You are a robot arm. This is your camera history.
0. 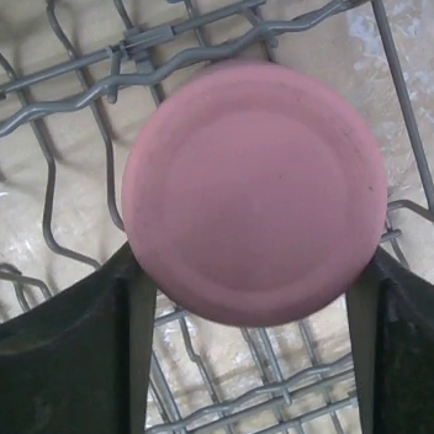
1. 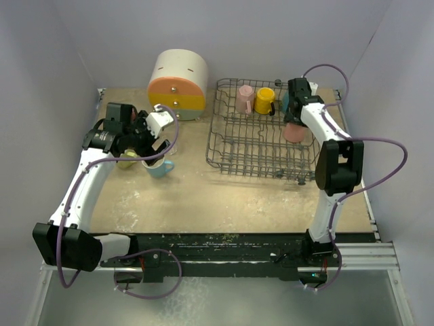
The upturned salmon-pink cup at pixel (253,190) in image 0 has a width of 61 mm.
